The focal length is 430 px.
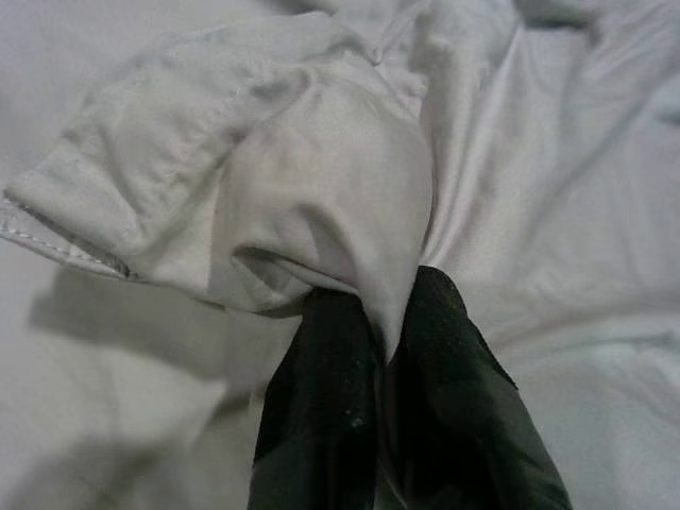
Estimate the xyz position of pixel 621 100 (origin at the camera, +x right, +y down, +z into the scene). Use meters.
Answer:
(0.128, -0.071, 0.196)

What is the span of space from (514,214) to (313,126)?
0.231ft

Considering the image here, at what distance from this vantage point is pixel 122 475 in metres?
0.112

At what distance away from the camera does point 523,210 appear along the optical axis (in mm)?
128

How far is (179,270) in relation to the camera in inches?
3.78

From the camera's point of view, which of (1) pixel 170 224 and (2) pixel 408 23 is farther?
(2) pixel 408 23

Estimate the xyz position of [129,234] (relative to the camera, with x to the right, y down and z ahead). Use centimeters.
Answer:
(-4.6, -0.4, 9.2)

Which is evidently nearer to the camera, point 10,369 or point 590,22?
point 10,369

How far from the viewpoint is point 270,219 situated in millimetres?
80

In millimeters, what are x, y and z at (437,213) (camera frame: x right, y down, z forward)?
(23, -10, 107)

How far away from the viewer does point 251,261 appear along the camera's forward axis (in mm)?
86

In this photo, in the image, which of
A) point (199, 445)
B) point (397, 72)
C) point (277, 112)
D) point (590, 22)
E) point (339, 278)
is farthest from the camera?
point (590, 22)

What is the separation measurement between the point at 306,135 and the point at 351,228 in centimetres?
2.3

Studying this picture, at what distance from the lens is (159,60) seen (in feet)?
0.343

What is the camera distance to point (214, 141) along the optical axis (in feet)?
0.314

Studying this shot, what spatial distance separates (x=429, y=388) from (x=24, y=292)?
0.103 metres

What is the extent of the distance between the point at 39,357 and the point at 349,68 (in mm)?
108

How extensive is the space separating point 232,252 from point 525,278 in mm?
79

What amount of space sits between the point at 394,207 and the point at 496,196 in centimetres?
5.9

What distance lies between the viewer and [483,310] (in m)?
0.105

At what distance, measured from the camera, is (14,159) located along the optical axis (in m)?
0.101

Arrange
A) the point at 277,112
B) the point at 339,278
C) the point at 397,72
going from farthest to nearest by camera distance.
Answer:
the point at 397,72 > the point at 277,112 > the point at 339,278

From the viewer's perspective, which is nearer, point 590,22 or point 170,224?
point 170,224
